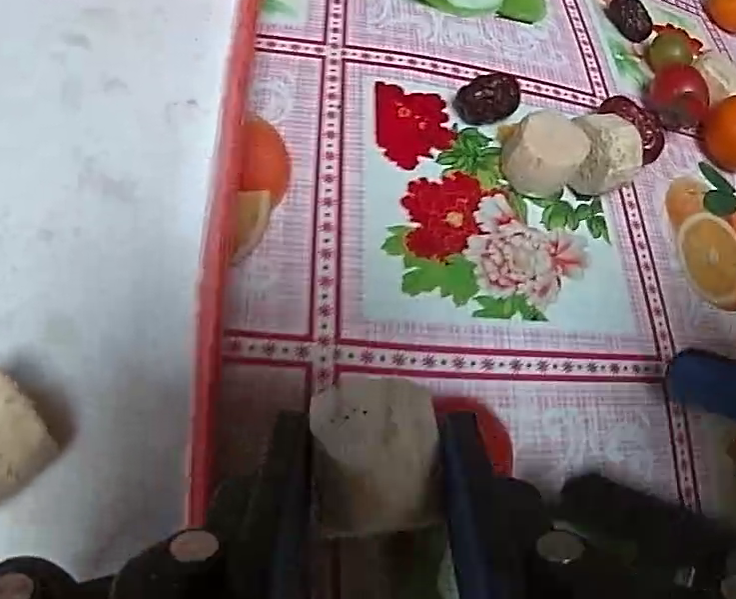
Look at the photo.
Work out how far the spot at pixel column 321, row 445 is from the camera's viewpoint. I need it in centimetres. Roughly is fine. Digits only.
11
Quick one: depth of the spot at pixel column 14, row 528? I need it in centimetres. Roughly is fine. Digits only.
13
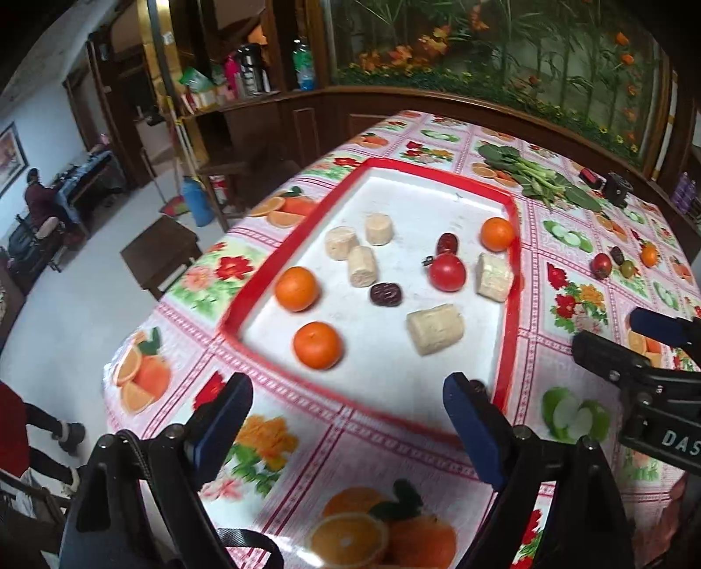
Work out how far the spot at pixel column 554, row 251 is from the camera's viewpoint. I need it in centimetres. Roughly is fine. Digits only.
25
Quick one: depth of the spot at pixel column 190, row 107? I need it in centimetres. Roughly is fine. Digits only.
121
